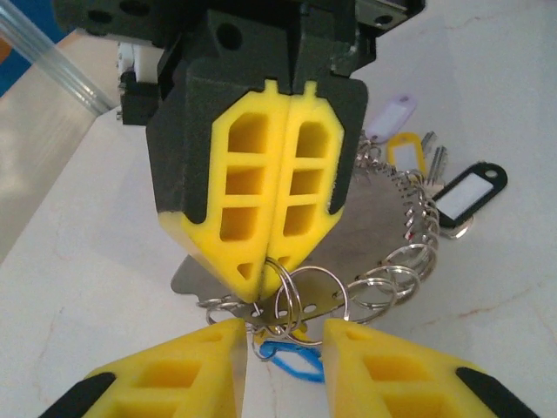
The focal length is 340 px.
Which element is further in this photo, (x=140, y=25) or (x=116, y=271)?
(x=116, y=271)

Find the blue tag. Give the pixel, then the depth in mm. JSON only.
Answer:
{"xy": [291, 361], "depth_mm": 188}

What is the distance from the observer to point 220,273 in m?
0.096

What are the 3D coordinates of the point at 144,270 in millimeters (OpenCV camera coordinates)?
(-120, 55, 305)

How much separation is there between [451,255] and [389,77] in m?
0.173

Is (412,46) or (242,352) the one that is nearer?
(242,352)

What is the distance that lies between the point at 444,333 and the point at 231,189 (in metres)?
0.128

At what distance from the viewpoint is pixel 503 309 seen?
5.98 inches

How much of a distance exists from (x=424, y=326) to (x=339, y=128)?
0.118 m

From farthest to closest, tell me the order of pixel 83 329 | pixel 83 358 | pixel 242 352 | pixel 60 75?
pixel 60 75, pixel 83 329, pixel 83 358, pixel 242 352

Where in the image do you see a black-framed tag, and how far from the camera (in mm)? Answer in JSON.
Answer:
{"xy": [470, 192], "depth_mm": 189}

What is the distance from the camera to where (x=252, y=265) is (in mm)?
99

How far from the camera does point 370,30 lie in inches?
4.42

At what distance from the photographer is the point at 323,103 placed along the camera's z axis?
0.090m

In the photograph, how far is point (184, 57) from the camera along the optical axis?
0.090 meters

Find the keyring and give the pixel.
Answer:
(374, 218)

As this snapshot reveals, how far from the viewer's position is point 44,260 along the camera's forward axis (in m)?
0.422

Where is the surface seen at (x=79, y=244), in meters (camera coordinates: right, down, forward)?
(-0.235, 0.042, 0.400)

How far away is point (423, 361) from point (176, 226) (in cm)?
6.6

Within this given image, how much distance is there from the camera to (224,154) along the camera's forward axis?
8.3cm

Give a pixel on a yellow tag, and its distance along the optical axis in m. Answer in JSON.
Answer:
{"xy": [405, 148], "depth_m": 0.231}
